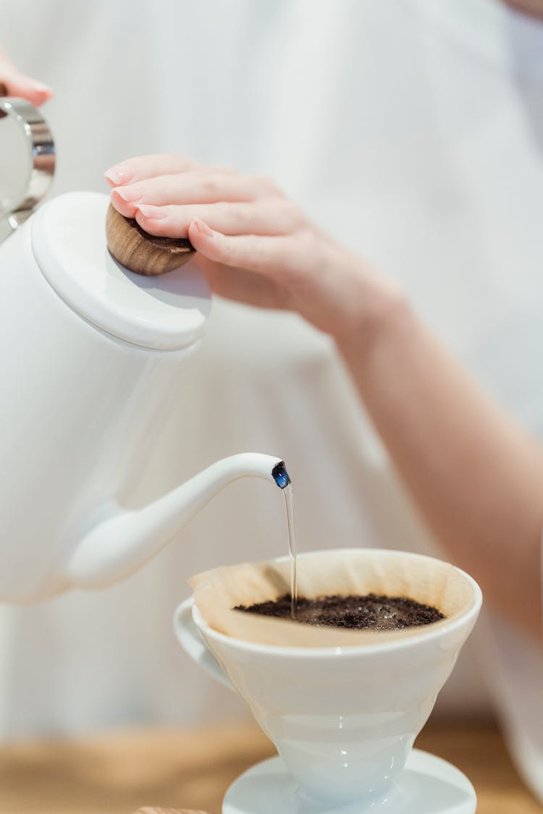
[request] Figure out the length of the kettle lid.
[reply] around 0.085 m
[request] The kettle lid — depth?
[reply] Estimated at 0.578 m.
